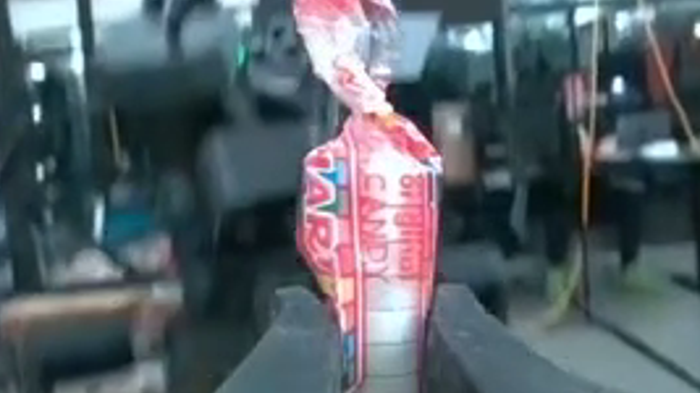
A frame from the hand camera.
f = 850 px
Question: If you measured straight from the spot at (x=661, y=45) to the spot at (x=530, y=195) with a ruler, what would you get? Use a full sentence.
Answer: The spot at (x=661, y=45) and the spot at (x=530, y=195) are 1.29 m apart.

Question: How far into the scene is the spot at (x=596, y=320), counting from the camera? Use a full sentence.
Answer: The spot at (x=596, y=320) is at a depth of 4.00 m.

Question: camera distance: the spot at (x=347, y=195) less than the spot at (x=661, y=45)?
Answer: yes

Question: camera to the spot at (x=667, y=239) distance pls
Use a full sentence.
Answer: The distance between the camera and the spot at (x=667, y=239) comes out to 4.55 m.

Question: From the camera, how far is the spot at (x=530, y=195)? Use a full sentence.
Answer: Measured from the camera, the spot at (x=530, y=195) is 4.24 m away.

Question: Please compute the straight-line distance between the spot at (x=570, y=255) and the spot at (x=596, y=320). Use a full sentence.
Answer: The straight-line distance between the spot at (x=570, y=255) and the spot at (x=596, y=320) is 0.39 m.

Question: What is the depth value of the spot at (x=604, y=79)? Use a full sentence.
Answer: The camera sees the spot at (x=604, y=79) at a depth of 4.76 m.

